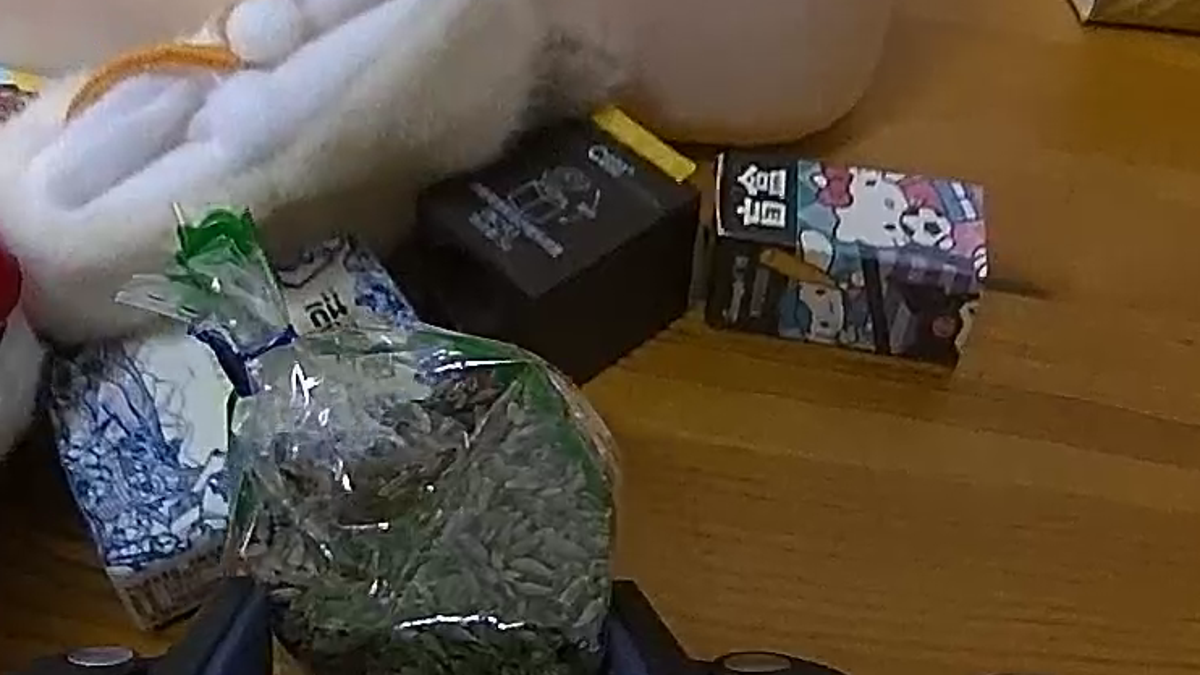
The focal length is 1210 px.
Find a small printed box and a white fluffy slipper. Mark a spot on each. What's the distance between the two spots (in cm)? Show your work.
Small printed box: at (833, 254), depth ≈ 20.3 cm
White fluffy slipper: at (384, 57), depth ≈ 17.6 cm
Offset in the image plane ≈ 8.2 cm
Depth offset = 20.3 - 17.6 = 2.7 cm
Straight-line distance = √(offset in the image plane² + depth offset²) = √(8.2² + 2.7²) = 8.6 cm
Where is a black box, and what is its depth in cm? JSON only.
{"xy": [565, 254], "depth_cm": 19.4}
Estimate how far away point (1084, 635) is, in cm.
17.4
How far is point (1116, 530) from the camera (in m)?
0.19
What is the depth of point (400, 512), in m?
0.13
